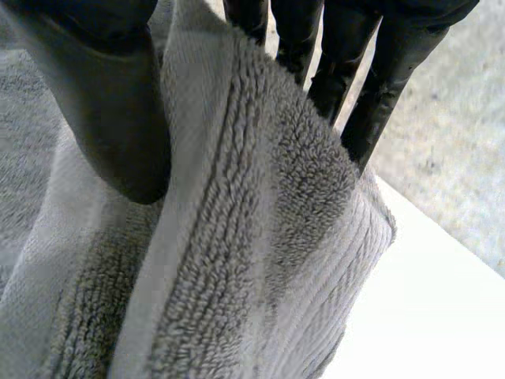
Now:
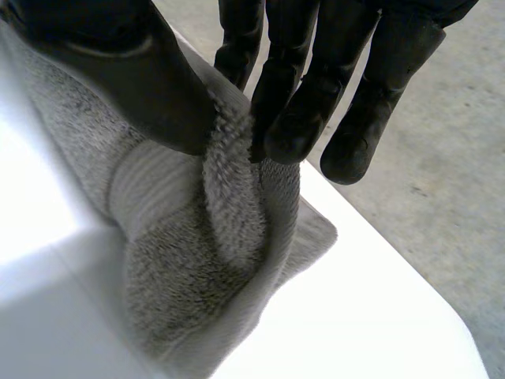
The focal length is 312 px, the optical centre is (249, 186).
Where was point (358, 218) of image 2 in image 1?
[482, 269]
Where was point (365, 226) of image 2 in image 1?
[493, 278]
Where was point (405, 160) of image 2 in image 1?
out of view
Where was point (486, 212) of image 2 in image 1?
out of view
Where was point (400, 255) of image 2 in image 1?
out of view
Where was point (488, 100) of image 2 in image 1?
out of view
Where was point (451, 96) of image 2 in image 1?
out of view
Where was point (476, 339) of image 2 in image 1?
out of view
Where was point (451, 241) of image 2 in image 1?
out of view
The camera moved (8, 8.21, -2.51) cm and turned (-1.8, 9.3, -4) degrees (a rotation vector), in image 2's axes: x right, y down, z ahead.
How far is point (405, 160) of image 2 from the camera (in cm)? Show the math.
Match in image 1: out of view, so can't triangulate
Estimated depth ~ 57.3 cm
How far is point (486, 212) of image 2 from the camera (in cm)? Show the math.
Match in image 1: out of view, so can't triangulate
Estimated depth ~ 53.3 cm
